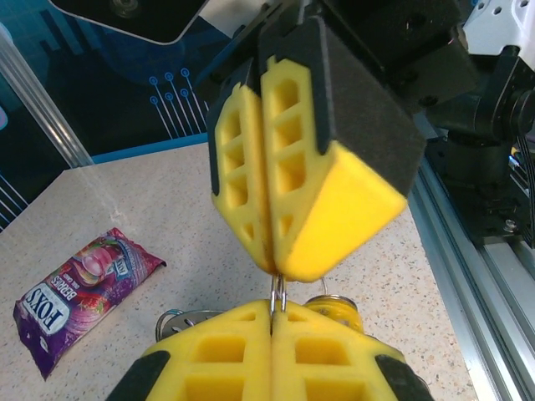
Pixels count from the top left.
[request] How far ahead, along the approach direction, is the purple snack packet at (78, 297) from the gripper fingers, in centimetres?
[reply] 20.7
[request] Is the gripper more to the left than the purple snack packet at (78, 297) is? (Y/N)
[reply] N
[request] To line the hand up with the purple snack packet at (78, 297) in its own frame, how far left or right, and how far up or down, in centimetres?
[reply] left by 22.2, down by 19.6
